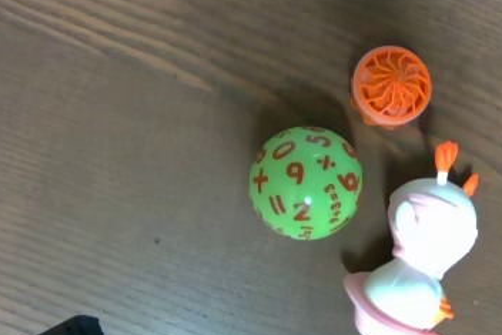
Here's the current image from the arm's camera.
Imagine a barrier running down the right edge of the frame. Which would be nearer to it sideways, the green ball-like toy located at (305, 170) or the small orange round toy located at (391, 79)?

the small orange round toy

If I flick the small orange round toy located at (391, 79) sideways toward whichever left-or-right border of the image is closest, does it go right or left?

right

